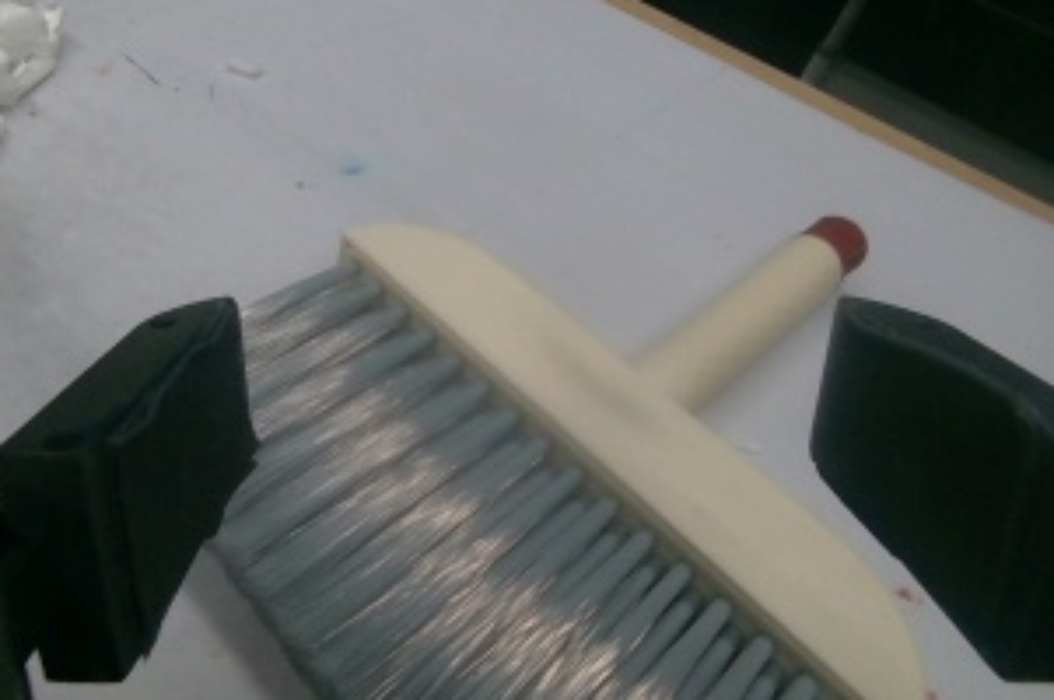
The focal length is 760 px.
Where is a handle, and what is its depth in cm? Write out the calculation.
Position in the image: (754, 313)
Endpoints: (737, 284), (780, 339)
Apparent span = sqrt((780 - 737)**2 + (339 - 284)**2) = 70 px
Physical span ~ 2.2 cm
Depth = focal length * physical span / apparent span = 760 * 2.2 / 70 = 23.9 cm
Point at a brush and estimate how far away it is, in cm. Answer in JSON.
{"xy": [527, 568], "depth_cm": 14.5}
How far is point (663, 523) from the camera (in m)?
0.153
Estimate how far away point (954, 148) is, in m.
1.460
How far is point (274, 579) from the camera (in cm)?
13.5
